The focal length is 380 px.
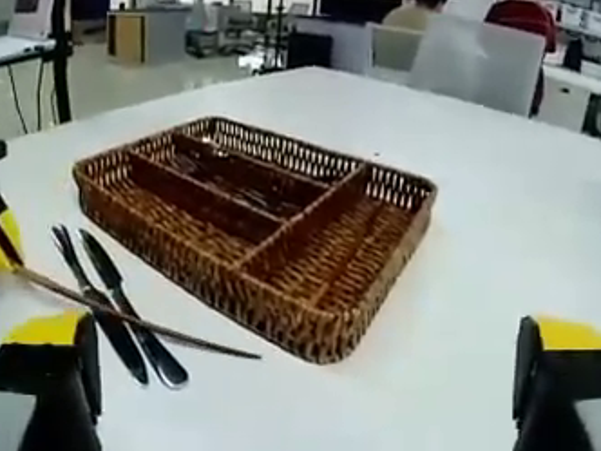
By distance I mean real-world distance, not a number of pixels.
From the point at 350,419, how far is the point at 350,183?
0.260 m

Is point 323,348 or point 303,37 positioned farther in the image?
point 303,37

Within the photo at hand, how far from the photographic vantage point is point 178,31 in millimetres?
4698

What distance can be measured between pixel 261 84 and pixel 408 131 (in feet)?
1.459

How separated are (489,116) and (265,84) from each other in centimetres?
61.4

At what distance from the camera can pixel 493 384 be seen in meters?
0.252

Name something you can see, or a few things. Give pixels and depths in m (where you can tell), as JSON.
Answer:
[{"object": "basket", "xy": [263, 209]}, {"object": "utensil", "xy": [145, 323], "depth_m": 0.280}]

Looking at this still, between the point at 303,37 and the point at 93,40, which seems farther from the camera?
the point at 93,40

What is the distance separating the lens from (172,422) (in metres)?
0.216

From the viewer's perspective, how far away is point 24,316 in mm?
258

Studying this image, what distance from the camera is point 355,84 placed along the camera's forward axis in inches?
41.44

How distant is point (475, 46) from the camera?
103.8 centimetres

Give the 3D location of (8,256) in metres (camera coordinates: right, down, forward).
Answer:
(-0.245, 0.040, 0.255)

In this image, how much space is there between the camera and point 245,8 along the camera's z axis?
16.181 ft

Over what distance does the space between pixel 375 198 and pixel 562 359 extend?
1.300 feet

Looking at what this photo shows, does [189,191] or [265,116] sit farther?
[265,116]

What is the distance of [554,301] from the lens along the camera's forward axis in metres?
0.327

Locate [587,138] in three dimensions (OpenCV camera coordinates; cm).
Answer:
(81.5, -20.1, 84.1)
